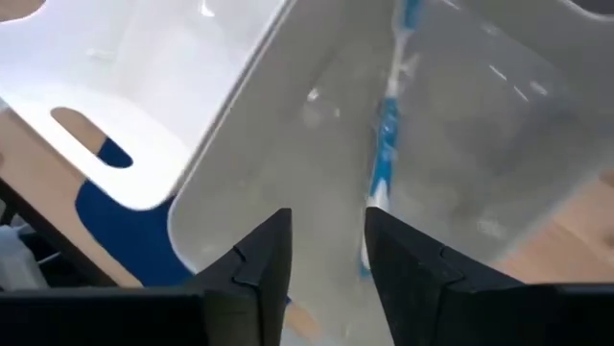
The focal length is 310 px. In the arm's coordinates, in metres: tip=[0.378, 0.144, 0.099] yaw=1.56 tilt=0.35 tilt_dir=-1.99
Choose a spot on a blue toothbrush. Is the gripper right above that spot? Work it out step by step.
Blue toothbrush: pixel (382, 157)
Where the gripper would land: (370, 169)
Error right in the image ≈ 0.007 m
Error up in the image ≈ 0.009 m
Image right, in the arm's axes = (cos(yaw), sin(yaw)) = (cos(1.56), sin(1.56)) = (0.011, 1.000)
Image up, in the arm's axes = (-sin(yaw), cos(yaw)) = (-1.000, 0.011)
Move = error right × image right + error up × image up = 0.007 × (0.011, 1.000) + 0.009 × (-1.000, 0.011) = (-0.009, 0.007) m
Target = tip + move = (0.378, 0.144) + (-0.009, 0.007) = (0.369, 0.151) m
Distance to move = √((-0.009)² + 0.007²) = 0.011 m
Lined up (within 0.02 m)? 0.011 < 0.02, so yes
